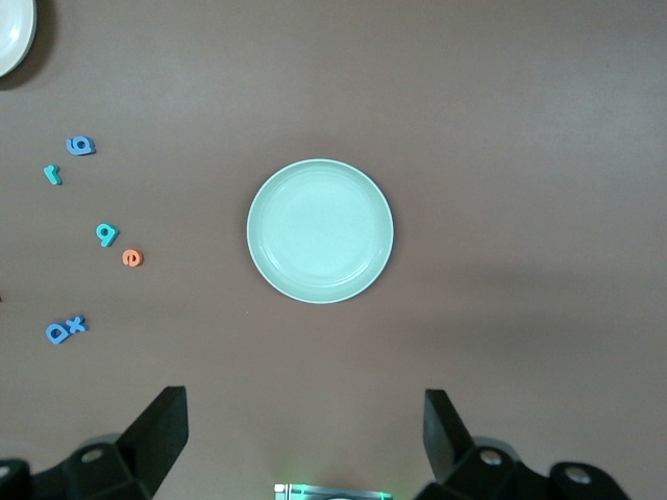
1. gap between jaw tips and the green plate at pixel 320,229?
41.4 centimetres.
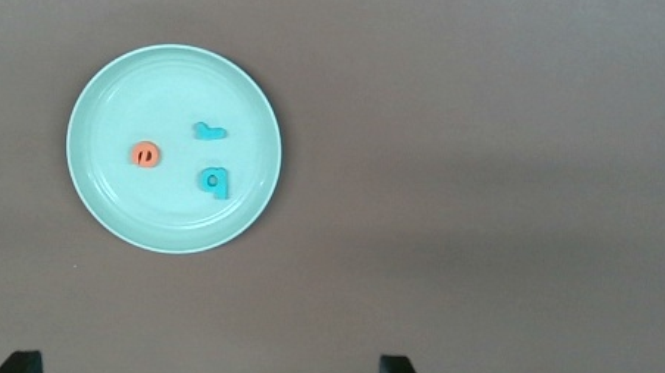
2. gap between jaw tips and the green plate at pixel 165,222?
40.5 centimetres.
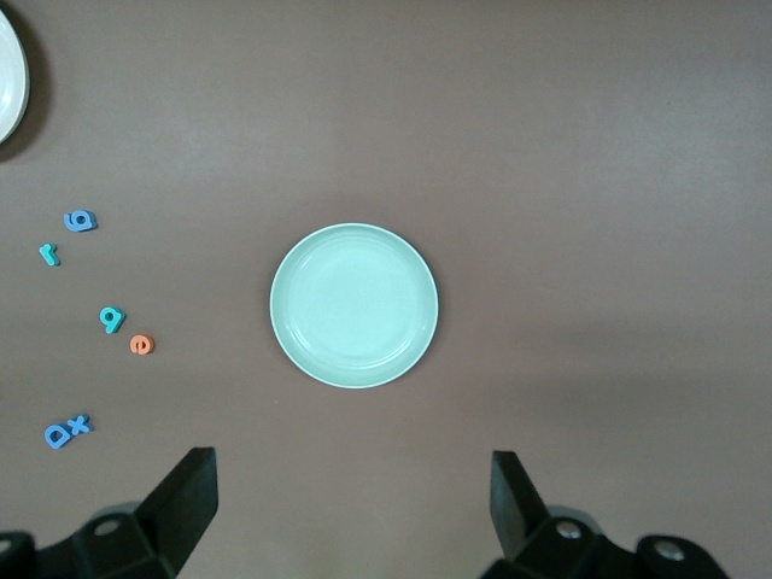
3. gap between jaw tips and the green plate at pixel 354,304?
41.2 centimetres.
